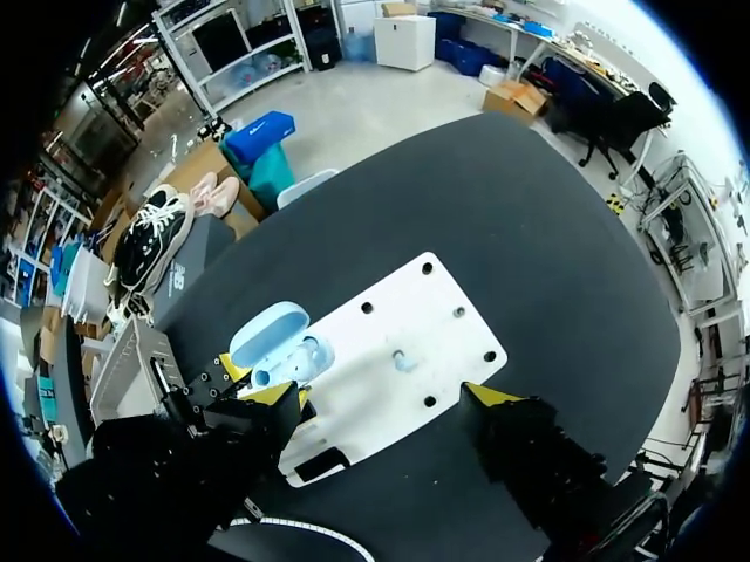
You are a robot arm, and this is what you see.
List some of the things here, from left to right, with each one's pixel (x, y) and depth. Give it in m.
cardboard box: [208, 156]; 0.754 m
gray shoe box: [209, 237]; 0.503 m
blue box: [247, 144]; 0.883 m
white plastic board: [404, 348]; 0.257 m

